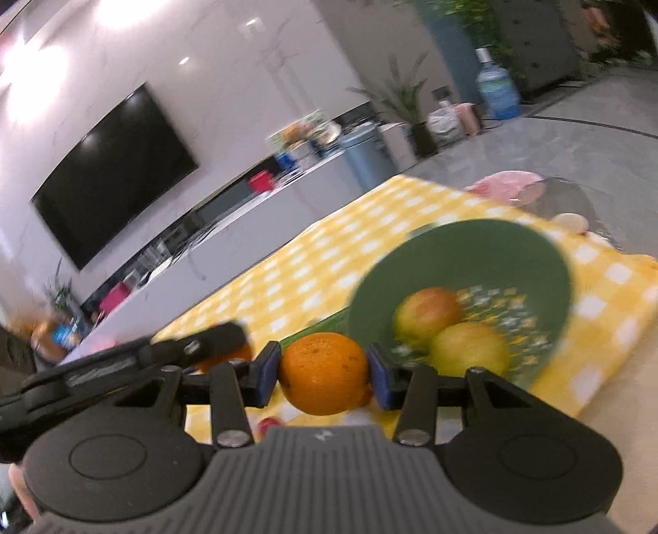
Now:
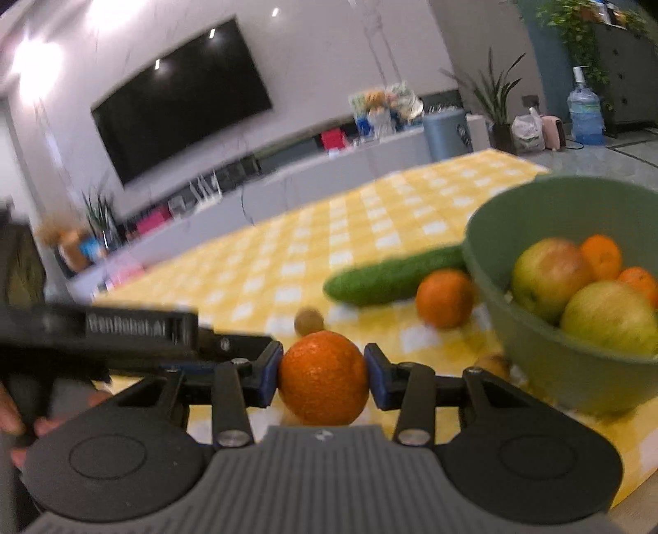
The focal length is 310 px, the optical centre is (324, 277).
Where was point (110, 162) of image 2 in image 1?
[60, 247]
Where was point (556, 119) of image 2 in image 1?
[470, 105]
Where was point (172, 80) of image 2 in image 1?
[100, 156]
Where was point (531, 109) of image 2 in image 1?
[443, 102]
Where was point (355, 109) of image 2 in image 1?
[275, 148]
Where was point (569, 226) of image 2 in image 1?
[445, 265]
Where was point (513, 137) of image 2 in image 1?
[431, 134]
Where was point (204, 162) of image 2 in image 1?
[148, 230]
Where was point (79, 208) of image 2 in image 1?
[42, 299]
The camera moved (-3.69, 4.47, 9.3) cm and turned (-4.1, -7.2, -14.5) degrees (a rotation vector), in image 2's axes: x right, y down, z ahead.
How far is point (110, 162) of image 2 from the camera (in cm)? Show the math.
Match in image 1: (60, 247)
Lens distortion: too large to triangulate
Depth by eye ≈ 175.4 cm
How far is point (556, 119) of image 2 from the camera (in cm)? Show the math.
Match in image 1: (470, 105)
Lens distortion: too large to triangulate
Depth by eye ≈ 136.1 cm
